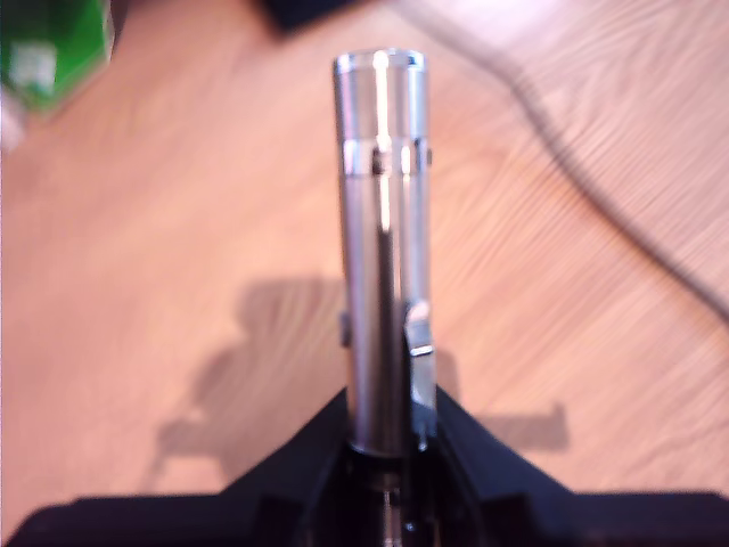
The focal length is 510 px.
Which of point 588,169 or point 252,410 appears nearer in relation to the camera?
point 252,410

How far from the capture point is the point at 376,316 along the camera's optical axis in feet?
0.297

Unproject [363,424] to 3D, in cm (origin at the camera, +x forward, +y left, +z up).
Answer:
(9.5, 0.2, -2.6)

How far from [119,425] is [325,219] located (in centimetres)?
15.0

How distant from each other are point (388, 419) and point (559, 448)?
182 mm

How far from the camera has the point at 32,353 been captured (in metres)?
0.272

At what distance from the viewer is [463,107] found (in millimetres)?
315

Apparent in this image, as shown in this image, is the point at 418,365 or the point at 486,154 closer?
the point at 418,365

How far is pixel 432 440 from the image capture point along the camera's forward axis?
0.097 metres

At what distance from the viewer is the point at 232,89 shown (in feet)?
1.083

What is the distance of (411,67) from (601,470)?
0.220m

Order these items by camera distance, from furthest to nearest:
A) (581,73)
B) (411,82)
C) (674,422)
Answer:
(581,73) → (674,422) → (411,82)

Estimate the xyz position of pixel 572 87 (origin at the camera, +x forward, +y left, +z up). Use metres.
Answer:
(0.316, -0.119, 0.120)

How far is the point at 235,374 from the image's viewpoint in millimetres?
263

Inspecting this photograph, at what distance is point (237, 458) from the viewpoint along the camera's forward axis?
0.815 ft

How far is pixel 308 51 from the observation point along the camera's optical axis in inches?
13.30

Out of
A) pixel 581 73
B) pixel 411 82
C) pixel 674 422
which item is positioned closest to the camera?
pixel 411 82

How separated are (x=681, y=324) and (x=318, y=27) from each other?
0.931ft

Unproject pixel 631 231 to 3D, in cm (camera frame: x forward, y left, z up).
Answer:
(28.1, -13.8, 2.8)

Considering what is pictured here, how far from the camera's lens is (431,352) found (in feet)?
0.307

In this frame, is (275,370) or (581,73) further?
(581,73)

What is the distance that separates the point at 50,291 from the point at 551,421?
27.3 cm

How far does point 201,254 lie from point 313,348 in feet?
0.280
